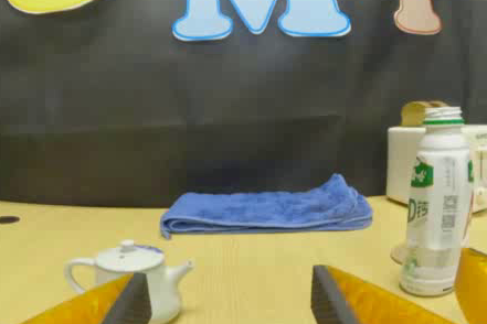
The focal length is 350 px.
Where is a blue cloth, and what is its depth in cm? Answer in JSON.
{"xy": [327, 207], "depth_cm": 56.4}
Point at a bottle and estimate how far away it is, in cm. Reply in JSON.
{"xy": [440, 185], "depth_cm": 27.2}
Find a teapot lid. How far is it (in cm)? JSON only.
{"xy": [130, 257], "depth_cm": 28.7}
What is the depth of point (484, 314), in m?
0.079
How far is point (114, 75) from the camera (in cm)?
69.6
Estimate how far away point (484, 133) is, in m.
0.471
